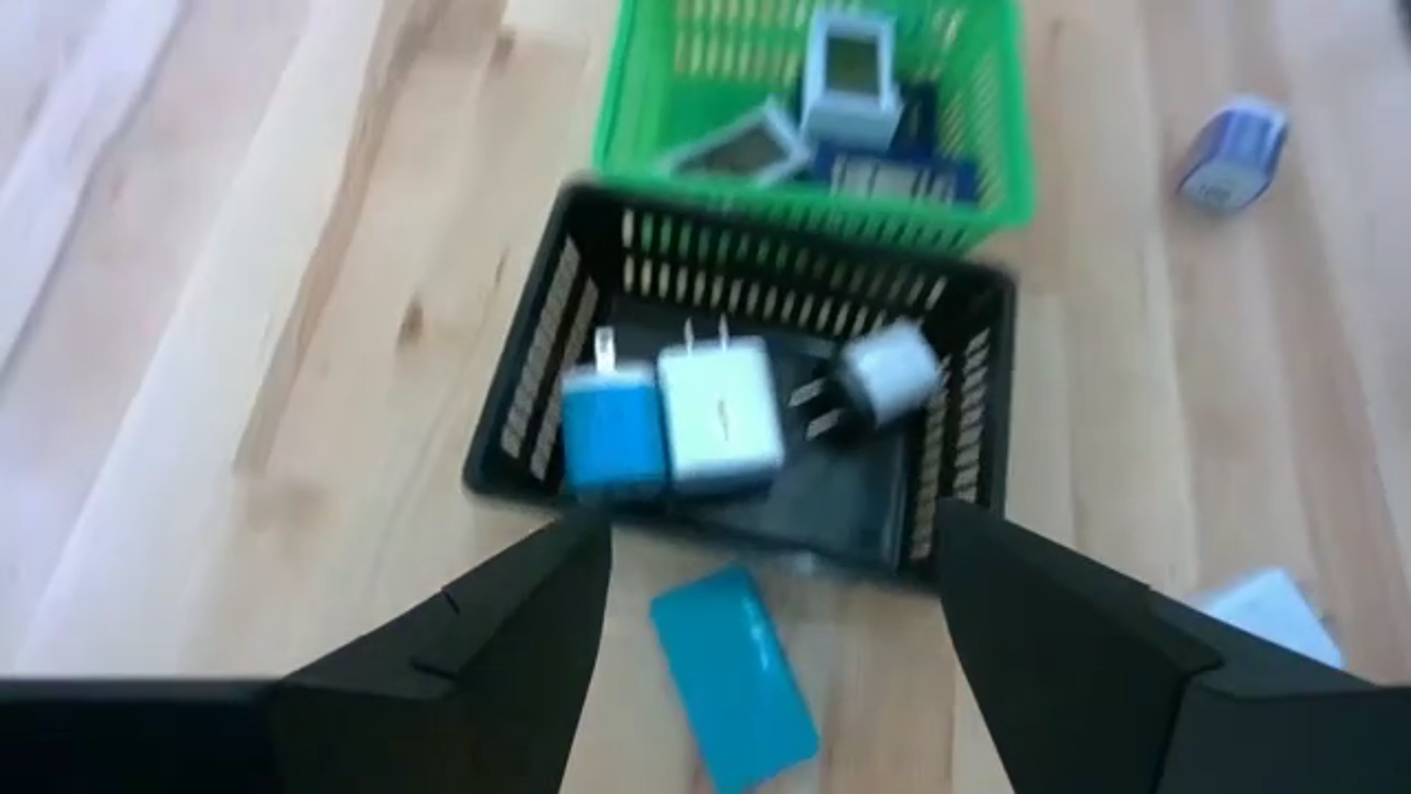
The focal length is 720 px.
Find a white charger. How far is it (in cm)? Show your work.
Position in the image: (713, 376)
Edge pixels: (664, 413), (778, 397)
Apparent size = sqrt((778 - 664)**2 + (413 - 397)**2) = 115 px
Actual size ~ 3.9 cm
Distance from the camera = focal length * actual size / apparent size = 720 * 3.9 / 115 = 24.4 cm
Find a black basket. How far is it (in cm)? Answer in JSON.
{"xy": [649, 265], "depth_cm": 26.5}
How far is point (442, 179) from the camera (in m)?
0.30
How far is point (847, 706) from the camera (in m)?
0.24
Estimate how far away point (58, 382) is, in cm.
26.0
